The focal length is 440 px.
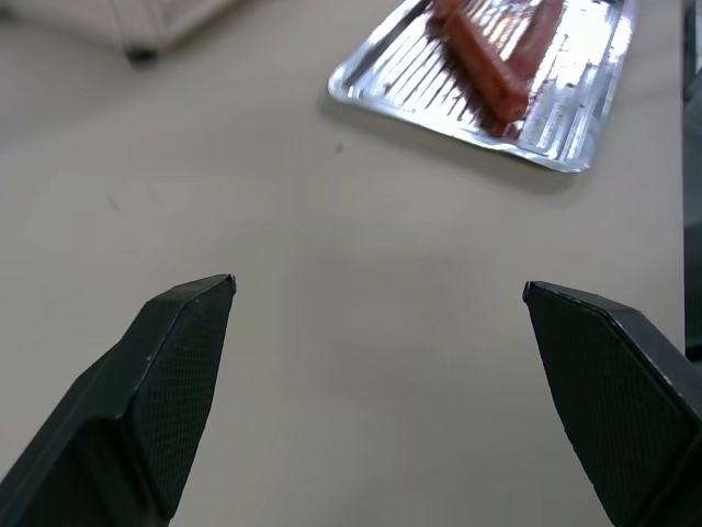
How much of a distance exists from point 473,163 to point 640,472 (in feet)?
0.616

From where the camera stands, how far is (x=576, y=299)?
8.1cm

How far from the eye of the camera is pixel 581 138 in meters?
0.235

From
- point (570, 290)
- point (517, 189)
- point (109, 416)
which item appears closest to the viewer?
point (109, 416)

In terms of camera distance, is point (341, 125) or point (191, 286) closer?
point (191, 286)

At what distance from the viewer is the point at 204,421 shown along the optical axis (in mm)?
83

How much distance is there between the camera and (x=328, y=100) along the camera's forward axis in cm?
26.2

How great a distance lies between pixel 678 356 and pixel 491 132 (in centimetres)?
19.7

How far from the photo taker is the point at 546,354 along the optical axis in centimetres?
9.3

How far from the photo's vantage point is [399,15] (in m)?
0.302

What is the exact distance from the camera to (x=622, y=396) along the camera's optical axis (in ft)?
0.224

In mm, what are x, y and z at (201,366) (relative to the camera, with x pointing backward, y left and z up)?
(-77, 27, -18)

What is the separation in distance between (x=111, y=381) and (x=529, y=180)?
21.2cm

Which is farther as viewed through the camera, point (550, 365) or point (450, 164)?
point (450, 164)

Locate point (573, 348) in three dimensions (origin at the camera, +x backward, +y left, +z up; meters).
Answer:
(-0.079, -0.041, -0.015)

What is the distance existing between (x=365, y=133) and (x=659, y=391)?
0.685 ft

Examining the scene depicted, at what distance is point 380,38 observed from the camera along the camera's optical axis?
0.951 feet

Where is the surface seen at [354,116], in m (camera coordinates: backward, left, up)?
(-0.253, -0.002, 0.087)

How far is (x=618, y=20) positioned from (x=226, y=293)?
0.350m

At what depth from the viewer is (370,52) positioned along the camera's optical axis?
0.284 metres

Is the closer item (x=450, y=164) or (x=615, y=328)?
(x=615, y=328)

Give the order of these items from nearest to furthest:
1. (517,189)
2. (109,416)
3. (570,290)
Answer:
(109,416), (570,290), (517,189)

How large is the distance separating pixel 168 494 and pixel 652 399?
0.075m
